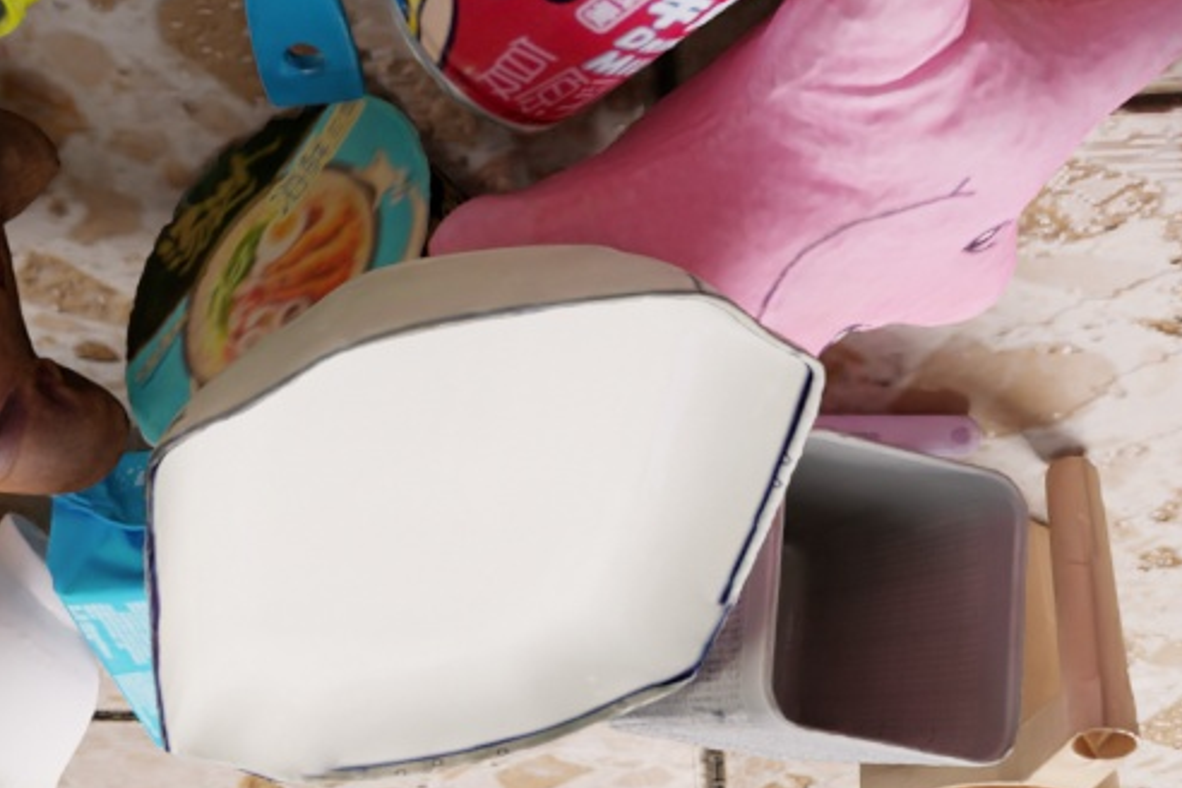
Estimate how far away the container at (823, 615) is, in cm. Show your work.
Edge pixels: (613, 722), (1019, 722)
True size ≈ 12.8 cm
Size in pixels = 1019 − 613 = 406 px
Focal length ≈ 2200 px
Depth = focal length × true size / size in pixels = 2200 × 12.8 / 406 = 69.4 cm
